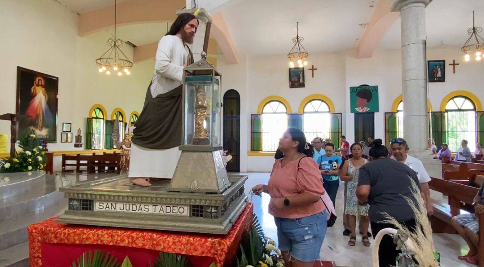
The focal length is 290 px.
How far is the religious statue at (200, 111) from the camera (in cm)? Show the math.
Edges: (201, 85), (200, 144)
Physical size: about 37.2 cm
Apparent size = sqrt((201 - 200)^2 + (144 - 85)^2) = 59 px
Depth = focal length * physical size / apparent size = 290 * 37.2 / 59 = 182.8 cm
